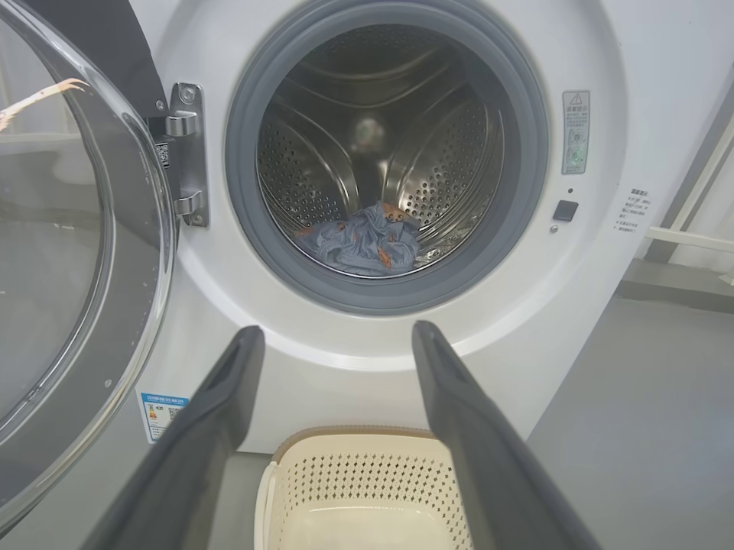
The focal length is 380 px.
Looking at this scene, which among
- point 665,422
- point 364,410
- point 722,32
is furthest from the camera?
point 665,422

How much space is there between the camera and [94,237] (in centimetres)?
25.8

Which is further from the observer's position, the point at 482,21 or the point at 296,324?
the point at 296,324

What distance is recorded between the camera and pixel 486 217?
459mm

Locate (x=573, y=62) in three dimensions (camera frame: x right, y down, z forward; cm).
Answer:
(19.2, -19.8, 34.3)

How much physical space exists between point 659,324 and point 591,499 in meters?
0.84

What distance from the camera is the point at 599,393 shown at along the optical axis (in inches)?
34.53

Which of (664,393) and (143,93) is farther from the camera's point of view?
(664,393)

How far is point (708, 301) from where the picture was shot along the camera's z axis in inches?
53.55

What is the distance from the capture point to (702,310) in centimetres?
135.2

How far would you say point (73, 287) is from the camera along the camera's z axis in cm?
25.8

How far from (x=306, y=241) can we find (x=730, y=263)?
173.5cm

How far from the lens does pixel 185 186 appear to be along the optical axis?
1.209 ft

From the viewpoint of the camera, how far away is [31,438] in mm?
226

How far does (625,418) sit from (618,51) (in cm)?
77.9

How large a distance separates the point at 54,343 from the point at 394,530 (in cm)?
49.1

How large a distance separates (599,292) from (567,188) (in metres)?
0.14

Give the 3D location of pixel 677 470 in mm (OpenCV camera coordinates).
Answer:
(582, 368, 706)

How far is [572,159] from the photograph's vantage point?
1.284 ft

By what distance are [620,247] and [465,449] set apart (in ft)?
1.47

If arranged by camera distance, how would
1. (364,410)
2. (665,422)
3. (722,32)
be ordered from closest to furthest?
(722,32), (364,410), (665,422)

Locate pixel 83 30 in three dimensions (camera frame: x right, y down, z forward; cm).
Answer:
(-17.5, -15.1, 21.1)

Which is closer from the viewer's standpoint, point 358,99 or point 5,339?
point 5,339
